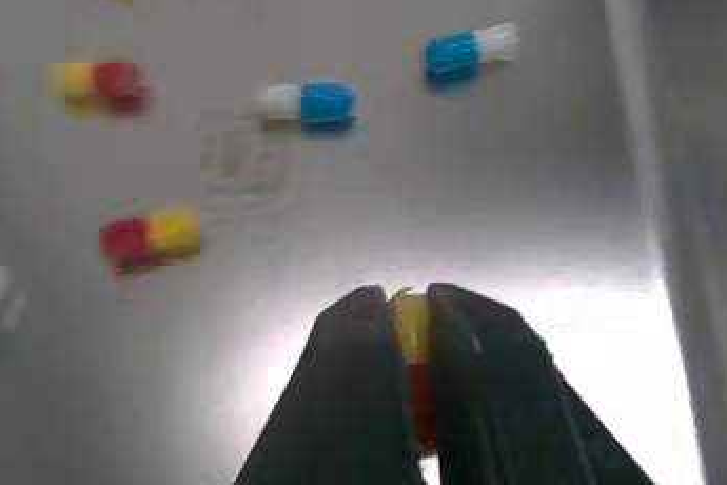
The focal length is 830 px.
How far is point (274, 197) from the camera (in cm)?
16.9
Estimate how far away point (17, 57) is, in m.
0.190
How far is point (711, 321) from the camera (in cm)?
14.8
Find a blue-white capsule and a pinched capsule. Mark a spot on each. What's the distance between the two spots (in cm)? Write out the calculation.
Blue-white capsule: pixel (319, 104), depth ≈ 17.3 cm
Pinched capsule: pixel (159, 237), depth ≈ 16.1 cm
Offset across the image ≈ 4.1 cm
Depth offset = 17.3 - 16.1 = 1.2 cm
Distance = sqrt(offset across the image^2 + depth offset^2) = sqrt(4.1^2 + 1.2^2) = 4.3 cm
